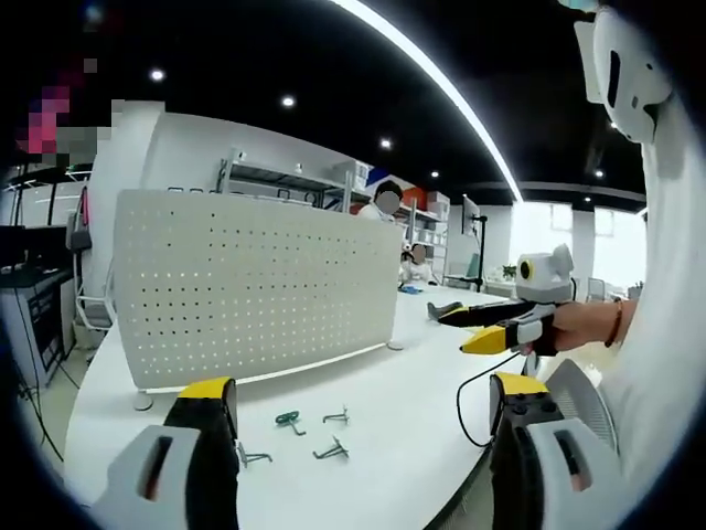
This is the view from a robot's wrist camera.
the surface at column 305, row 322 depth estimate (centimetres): 50.3
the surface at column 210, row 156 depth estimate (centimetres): 211.0
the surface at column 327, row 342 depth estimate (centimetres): 55.4
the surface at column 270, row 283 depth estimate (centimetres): 43.7
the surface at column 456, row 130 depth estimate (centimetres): 292.9
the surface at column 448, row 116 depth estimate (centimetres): 259.1
